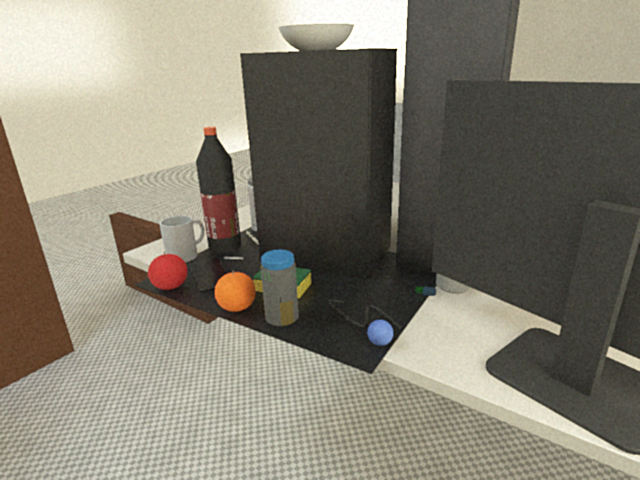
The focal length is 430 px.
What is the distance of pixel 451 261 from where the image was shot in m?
0.757

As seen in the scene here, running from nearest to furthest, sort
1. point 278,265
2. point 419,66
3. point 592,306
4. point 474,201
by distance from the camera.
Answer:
point 592,306 → point 474,201 → point 278,265 → point 419,66

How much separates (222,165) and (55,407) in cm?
146.4

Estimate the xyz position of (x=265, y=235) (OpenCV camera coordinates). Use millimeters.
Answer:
(-129, -11, 1009)

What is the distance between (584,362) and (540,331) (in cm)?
15.2

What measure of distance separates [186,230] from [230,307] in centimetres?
31.1

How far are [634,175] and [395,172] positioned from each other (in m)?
1.167

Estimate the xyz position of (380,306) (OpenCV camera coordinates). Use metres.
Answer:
(0.120, 0.132, 0.842)

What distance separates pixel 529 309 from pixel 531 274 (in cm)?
5.9

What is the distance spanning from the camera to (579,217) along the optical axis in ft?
1.859

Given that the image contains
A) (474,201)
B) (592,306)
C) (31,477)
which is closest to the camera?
(592,306)

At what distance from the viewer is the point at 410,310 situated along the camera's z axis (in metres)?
0.826

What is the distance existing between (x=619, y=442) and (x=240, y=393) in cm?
154.3

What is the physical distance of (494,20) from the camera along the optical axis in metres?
0.739

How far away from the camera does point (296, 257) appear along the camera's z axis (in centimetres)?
99.7

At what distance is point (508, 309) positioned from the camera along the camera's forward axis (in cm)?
82.2

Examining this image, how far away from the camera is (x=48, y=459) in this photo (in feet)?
5.101

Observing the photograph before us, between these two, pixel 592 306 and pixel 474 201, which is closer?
pixel 592 306

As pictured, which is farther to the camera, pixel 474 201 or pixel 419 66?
pixel 419 66

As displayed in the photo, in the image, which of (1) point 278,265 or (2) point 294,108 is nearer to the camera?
(1) point 278,265

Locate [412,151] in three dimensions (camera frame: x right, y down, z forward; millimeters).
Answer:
(192, -183, 882)

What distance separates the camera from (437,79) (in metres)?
0.812

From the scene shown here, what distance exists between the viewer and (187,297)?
898mm
